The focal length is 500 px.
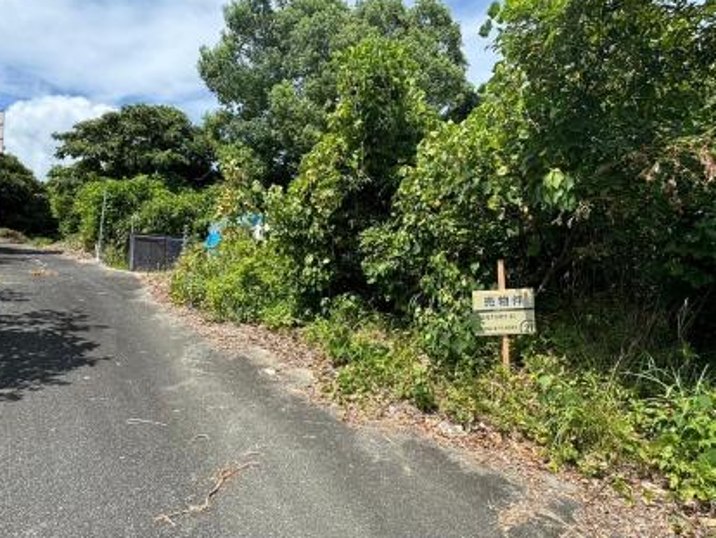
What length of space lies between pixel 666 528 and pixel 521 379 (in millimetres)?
1630

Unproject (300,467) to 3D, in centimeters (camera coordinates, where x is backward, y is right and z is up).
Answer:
(-340, -40, -138)

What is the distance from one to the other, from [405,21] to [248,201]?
1483 centimetres

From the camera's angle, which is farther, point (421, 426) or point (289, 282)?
point (289, 282)

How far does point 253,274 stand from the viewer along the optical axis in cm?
778

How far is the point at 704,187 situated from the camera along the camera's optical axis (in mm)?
4014

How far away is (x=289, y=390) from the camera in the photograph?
490cm

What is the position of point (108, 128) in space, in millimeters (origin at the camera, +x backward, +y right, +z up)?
(-25295, -12619, 7042)

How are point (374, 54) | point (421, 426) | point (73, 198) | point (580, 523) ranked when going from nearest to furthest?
point (580, 523) < point (421, 426) < point (374, 54) < point (73, 198)

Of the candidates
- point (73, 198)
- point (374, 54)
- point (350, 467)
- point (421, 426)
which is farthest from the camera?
point (73, 198)

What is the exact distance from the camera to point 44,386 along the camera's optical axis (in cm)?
442

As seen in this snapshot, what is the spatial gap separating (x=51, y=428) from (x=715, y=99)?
19.7ft

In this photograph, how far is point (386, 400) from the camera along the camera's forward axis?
181 inches

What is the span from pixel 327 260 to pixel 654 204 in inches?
148

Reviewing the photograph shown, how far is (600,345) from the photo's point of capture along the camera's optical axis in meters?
4.51

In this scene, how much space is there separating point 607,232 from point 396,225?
92.6 inches

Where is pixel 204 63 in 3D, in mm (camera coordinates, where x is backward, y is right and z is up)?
(-20820, -6333, 8478)

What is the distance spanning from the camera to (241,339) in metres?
6.60

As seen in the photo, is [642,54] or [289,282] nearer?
[642,54]

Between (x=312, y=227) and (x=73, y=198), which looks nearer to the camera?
(x=312, y=227)

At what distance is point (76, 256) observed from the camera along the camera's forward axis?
1694 centimetres

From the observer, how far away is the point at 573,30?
3.85m

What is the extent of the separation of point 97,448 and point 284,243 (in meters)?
3.85
